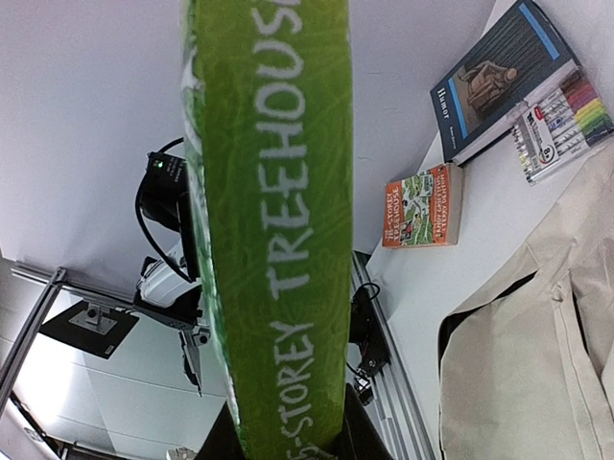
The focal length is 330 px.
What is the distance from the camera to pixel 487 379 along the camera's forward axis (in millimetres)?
314

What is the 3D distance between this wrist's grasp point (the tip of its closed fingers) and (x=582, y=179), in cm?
37.7

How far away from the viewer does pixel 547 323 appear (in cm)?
27.2

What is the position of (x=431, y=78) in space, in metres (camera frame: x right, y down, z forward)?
(0.249, -0.291, 0.549)

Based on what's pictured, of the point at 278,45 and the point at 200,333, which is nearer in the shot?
the point at 278,45

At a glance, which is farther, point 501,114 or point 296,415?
point 501,114

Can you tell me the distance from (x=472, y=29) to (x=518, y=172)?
32.4 centimetres

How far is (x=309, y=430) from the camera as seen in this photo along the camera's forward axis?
61mm

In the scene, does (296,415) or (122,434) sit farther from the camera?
(122,434)

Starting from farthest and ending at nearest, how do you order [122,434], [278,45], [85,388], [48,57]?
1. [122,434]
2. [85,388]
3. [48,57]
4. [278,45]

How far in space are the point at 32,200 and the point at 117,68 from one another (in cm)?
39.0

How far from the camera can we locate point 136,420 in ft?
6.431

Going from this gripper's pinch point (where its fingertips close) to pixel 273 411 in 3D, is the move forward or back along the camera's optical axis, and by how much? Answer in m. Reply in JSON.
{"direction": "back", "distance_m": 0.038}

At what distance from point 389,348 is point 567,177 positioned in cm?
41.9

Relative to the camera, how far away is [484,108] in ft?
1.381

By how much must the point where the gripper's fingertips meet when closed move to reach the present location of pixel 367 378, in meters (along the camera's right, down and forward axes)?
(0.130, 0.236, 0.501)

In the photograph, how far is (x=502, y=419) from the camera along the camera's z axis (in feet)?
0.905

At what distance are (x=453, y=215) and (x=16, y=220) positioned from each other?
95.9 cm

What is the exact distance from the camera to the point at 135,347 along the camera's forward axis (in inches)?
59.37

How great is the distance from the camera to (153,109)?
53.2 centimetres

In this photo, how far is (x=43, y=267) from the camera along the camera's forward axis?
70.4 cm

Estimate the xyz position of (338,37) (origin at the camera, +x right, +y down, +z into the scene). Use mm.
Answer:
(6, -28, 43)

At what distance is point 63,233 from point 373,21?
2.631 ft

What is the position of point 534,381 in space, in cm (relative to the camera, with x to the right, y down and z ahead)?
(24.0, 15.5, 25.5)

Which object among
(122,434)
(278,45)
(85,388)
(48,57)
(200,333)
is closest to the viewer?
(278,45)

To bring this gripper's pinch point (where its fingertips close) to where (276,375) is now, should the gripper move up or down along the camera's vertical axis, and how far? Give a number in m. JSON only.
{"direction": "up", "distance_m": 0.026}

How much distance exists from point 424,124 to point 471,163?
0.528ft
